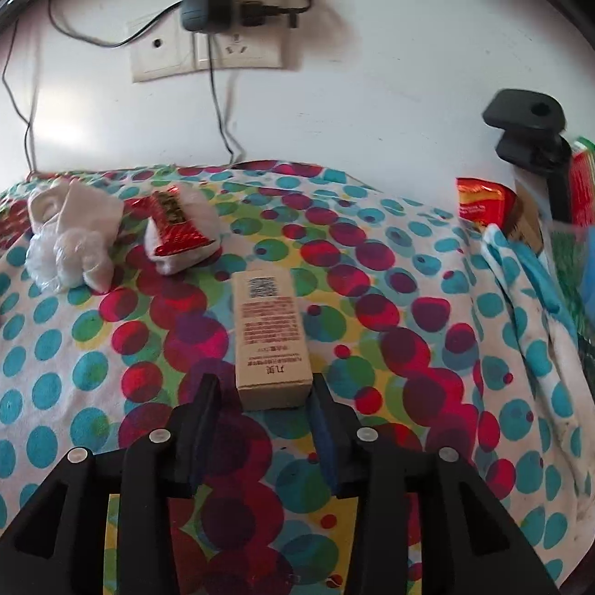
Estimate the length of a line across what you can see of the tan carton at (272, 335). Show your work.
Real span ≈ 2.9 cm
Endpoints: (235, 339), (305, 333)
Apparent span = √((305 − 235)² + (339 − 333)²) = 70 px
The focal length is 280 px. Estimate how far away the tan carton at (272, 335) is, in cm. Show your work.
Depth = focal length × real span ÷ apparent span = 280 × 2.9 ÷ 70 = 11.6 cm
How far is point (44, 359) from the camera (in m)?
0.137
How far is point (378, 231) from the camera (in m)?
0.206
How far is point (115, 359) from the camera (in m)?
0.139
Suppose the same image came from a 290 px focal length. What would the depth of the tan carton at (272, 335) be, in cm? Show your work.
Depth = focal length × real span ÷ apparent span = 290 × 2.9 ÷ 70 = 12.0 cm
